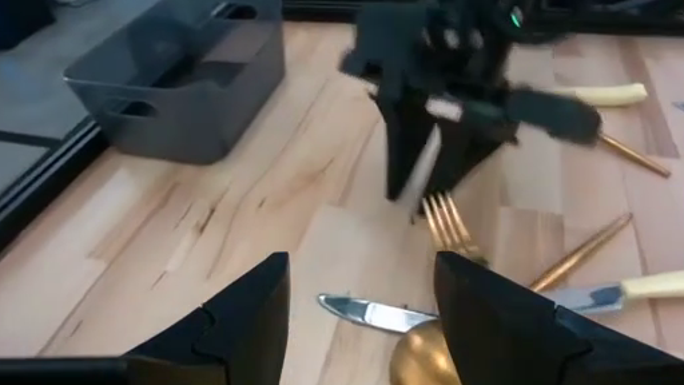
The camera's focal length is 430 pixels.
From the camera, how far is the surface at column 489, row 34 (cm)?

~25.8 cm

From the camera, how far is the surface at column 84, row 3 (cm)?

~298.9 cm

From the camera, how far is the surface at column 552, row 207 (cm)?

~31.5 cm

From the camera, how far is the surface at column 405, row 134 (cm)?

~30.7 cm

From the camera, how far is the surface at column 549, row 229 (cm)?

~30.1 cm

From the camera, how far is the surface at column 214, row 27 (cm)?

~48.2 cm

